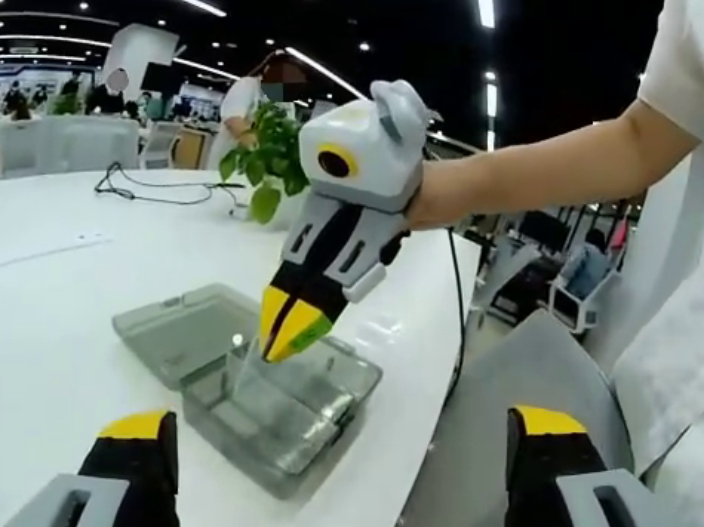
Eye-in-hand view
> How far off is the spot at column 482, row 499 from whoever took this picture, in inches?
7.5 in
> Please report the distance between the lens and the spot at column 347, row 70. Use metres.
4.755 m
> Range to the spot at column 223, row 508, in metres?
0.154 m
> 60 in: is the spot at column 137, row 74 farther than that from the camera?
Yes
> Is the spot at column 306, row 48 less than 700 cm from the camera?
Yes
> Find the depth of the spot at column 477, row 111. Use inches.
184.3 in
